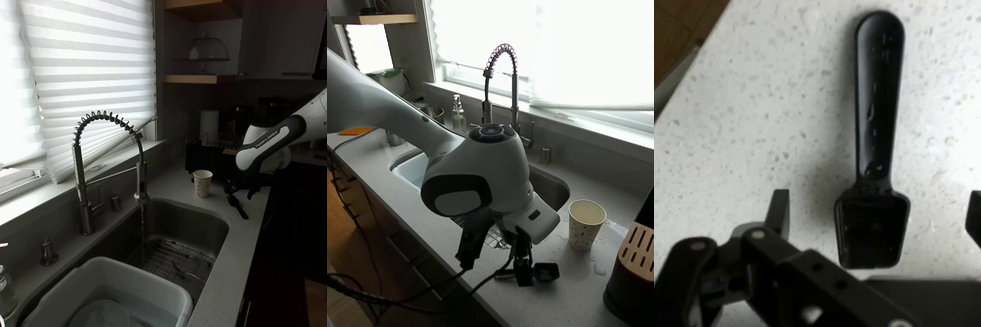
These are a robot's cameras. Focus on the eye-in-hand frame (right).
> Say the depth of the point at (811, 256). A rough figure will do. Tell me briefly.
It's 95 mm away.
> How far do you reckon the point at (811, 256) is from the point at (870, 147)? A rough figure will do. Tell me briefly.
Approximately 95 mm.
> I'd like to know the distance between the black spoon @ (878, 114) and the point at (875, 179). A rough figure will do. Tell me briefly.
My estimate is 37 mm.
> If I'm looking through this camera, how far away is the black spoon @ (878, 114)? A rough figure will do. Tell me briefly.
Roughly 169 mm from the viewpoint.
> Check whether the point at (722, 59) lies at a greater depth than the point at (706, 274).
yes
